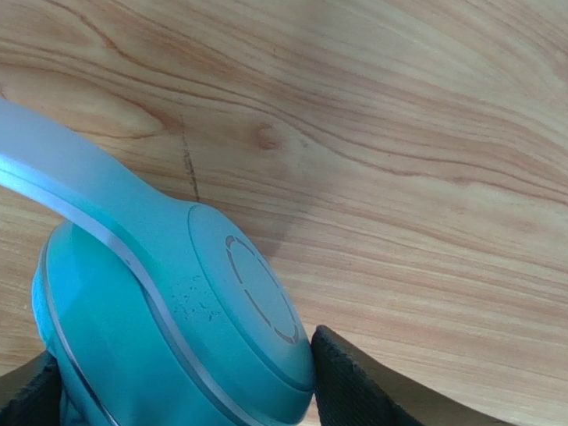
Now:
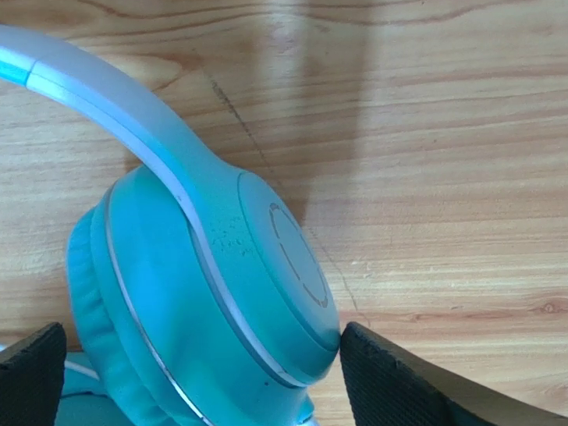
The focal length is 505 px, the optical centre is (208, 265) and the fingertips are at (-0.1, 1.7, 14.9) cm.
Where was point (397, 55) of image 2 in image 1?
[351, 188]
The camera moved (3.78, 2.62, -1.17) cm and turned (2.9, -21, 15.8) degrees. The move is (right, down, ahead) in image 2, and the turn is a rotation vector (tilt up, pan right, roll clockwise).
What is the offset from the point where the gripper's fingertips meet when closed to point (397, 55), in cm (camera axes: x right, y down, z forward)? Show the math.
Match in image 1: (351, 188)
Lens distortion: small
With the camera's turn undone = (351, 188) rotated by (-2.9, 21, -15.8) degrees = (550, 131)
Shift in x = 550 - 397 = 153 px
Pixels from centre = 550 - 208 = 342 px
Depth = (focal length * move right - pixels from centre * move ahead) / shift = (505 * 3.78 - 342 * (-1.17)) / 153 = (1908.9 - (-400.14)) / 153 = 2309.04 / 153 = 15.1 cm
Right of the camera = (x - centre x) * depth / focal length = (397 - 208) * 15.1 / 505 = 5.7 cm
Down from the camera = (y - centre y) * depth / focal length = (55 - 265) * 15.1 / 505 = -6.3 cm
From the fingertips = (right, down, depth) - fingertips = (5.7, -6.3, 15.1) - (-0.1, 1.7, 14.9) = (5.8, -8.0, 0.2) cm
If I closed now, would that point be between the fingertips? no
